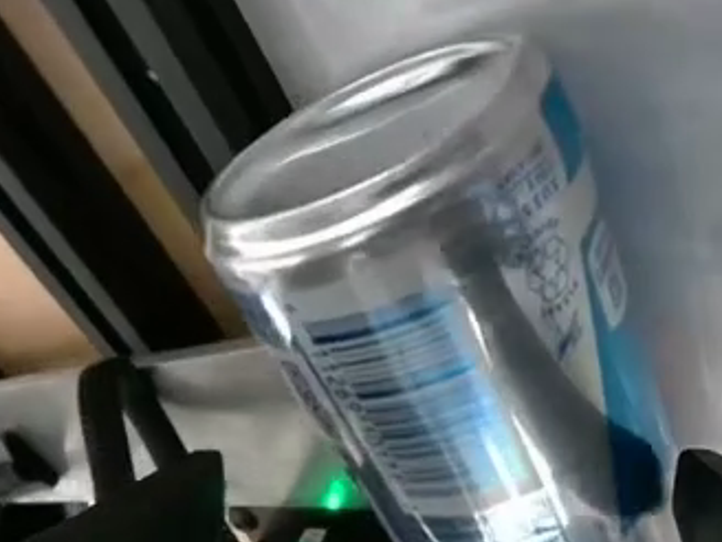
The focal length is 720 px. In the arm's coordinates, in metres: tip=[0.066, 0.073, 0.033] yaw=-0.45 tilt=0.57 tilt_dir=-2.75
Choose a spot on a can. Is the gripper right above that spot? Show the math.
Can: pixel (441, 481)
Going straight down, the gripper lands at: (520, 301)
Error right in the picture ~ 0.001 m
Error up in the picture ~ 0.007 m, after correcting for the viewing angle (in raw pixels, the point is below the landing spot)
Picture right, in the arm's axes = (cos(yaw), sin(yaw)) = (cos(-0.45), sin(-0.45)) = (0.900, -0.435)
Picture up, in the arm's axes = (-sin(yaw), cos(yaw)) = (0.435, 0.900)
Move = error right * picture right + error up * picture up = 0.001 * (0.900, -0.435) + 0.007 * (0.435, 0.900) = (0.004, 0.006) m
New position = tip + move = (0.066, 0.073) + (0.004, 0.006) = (0.070, 0.079) m
Length of the move = sqrt(0.004**2 + 0.006**2) = 0.007 m
Lined up (within 0.02 m)? 0.007 < 0.02, so yes
